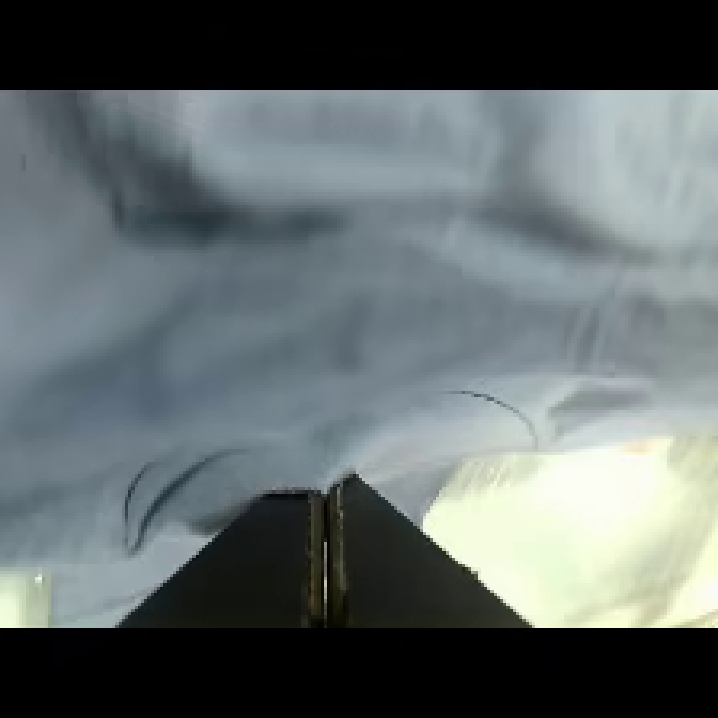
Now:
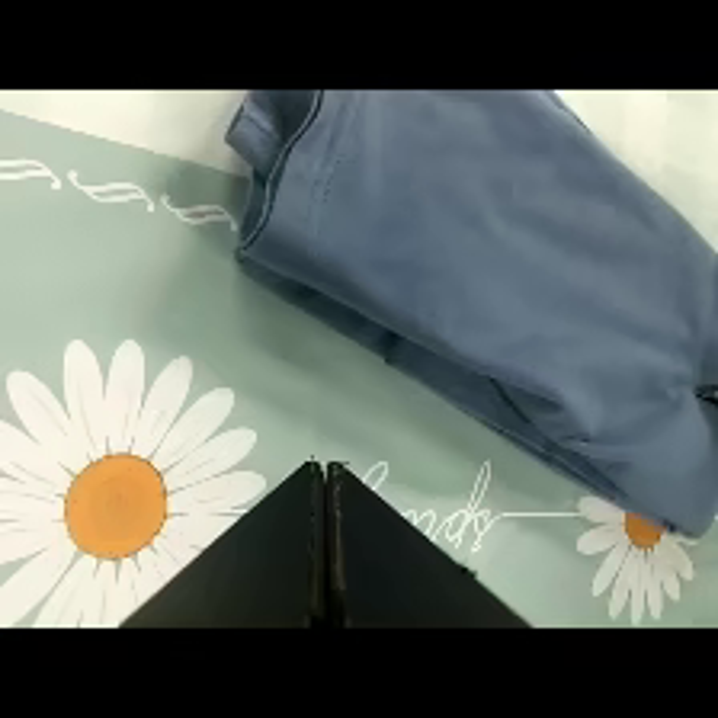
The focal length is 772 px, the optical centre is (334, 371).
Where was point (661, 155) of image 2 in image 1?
out of view
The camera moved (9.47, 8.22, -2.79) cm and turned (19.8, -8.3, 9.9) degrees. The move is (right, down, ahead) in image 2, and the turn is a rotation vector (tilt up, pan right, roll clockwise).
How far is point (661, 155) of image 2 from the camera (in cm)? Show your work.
Same point in image 1: out of view, so can't triangulate
Depth by eye ≈ 45.6 cm
